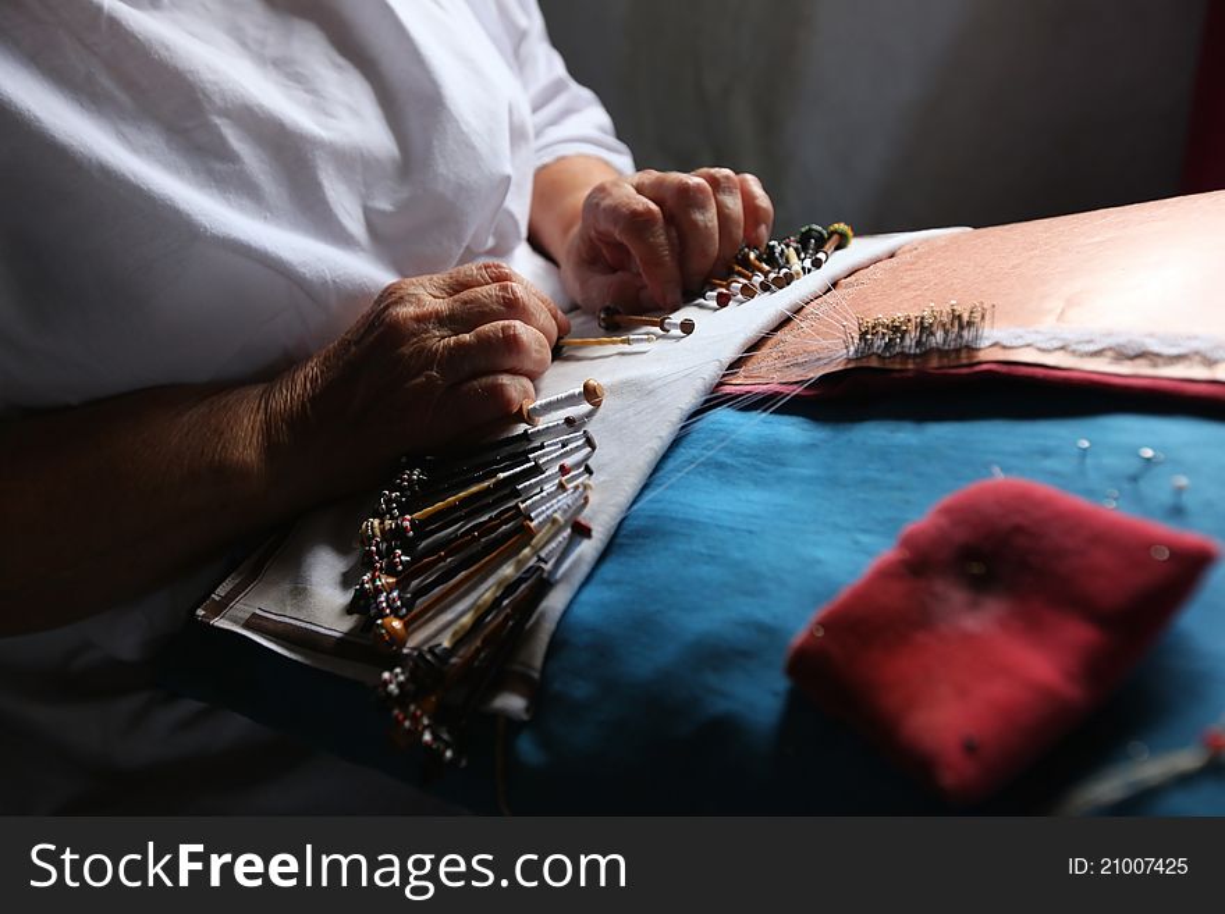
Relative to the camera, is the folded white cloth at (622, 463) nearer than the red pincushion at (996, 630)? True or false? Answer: false
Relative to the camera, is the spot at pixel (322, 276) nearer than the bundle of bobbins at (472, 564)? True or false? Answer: false
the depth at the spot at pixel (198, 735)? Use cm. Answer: 66.8
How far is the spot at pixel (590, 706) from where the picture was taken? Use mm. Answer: 449
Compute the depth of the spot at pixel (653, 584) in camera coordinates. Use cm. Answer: 46.1
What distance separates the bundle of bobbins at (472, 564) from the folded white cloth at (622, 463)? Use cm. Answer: 6.8
